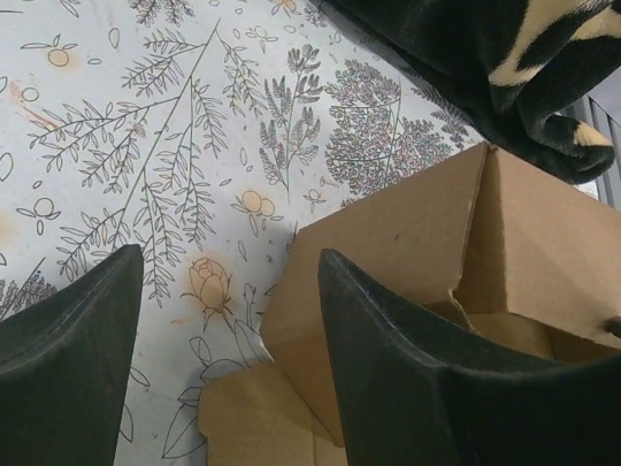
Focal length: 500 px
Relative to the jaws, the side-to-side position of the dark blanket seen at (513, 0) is 15.4 centimetres right.
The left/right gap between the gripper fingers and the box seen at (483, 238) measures 7.1 centimetres right.
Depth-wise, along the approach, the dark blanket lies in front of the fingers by 17.7 centimetres.
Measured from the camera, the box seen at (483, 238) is 13.9 centimetres away.
